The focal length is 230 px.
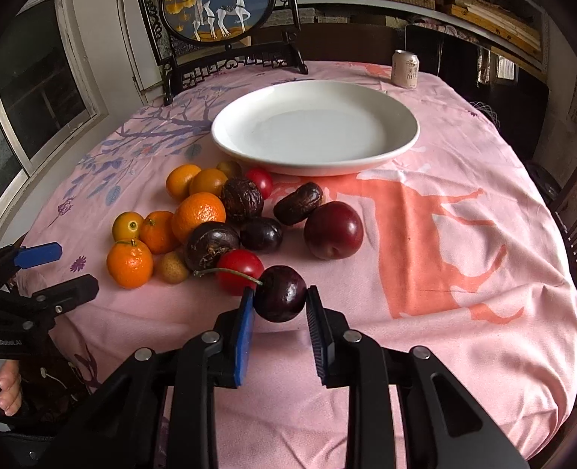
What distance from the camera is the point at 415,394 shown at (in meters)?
0.05

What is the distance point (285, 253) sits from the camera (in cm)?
16.8

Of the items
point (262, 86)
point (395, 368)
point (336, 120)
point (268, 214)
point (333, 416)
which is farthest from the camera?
point (262, 86)

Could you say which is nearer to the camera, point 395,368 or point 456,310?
point 395,368

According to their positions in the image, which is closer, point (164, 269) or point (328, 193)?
point (164, 269)

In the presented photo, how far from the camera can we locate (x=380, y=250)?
0.16 metres

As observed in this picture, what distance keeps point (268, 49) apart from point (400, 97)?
0.39m

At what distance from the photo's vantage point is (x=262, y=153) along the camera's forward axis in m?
0.24

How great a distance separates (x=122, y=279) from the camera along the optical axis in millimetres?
137

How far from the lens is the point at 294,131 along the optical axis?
268 millimetres

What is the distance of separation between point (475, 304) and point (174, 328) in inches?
7.86

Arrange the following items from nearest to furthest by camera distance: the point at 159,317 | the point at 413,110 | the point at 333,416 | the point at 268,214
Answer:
the point at 333,416, the point at 159,317, the point at 268,214, the point at 413,110

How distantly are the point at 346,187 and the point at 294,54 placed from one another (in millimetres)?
515

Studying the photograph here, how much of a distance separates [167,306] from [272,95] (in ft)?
1.08

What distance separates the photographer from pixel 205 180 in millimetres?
188

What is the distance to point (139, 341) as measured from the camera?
103mm

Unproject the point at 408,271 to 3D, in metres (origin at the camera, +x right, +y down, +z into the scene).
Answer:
(0.086, 0.026, 0.147)

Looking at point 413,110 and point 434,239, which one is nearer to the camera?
point 434,239

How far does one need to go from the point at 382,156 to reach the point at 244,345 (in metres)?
0.17

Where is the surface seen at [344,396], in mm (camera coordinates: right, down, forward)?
(30, 85, 98)

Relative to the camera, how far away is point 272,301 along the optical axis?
11.3cm

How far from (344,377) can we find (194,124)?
403mm

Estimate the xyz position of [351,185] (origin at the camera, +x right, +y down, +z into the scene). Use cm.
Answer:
(5.8, -4.5, 20.7)
